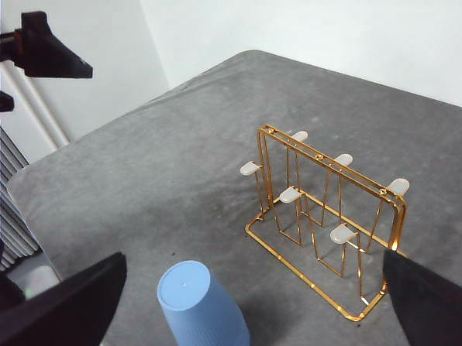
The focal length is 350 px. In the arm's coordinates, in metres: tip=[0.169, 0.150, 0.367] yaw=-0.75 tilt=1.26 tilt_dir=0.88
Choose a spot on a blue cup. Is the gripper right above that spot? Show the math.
Blue cup: pixel (205, 320)
Spot straight below the gripper: below the picture
Gap right in the picture ≈ -0.092 m
Gap up in the picture ≈ 0.109 m
Picture right, in the arm's axes = (cos(yaw), sin(yaw)) = (cos(-0.75), sin(-0.75)) = (0.732, -0.682)
Picture up, in the arm's axes = (-sin(yaw), cos(yaw)) = (0.682, 0.732)
Move = gap right × picture right + gap up × picture up = -0.092 × (0.732, -0.682) + 0.109 × (0.682, 0.732) = (0.007, 0.143) m
Goal = tip + move = (0.169, 0.150) + (0.007, 0.143) = (0.176, 0.293) m
Distance to move = √(0.007² + 0.143²) = 0.143 m
Lined up (within 0.02 m)? 0.143 ≥ 0.02, so no
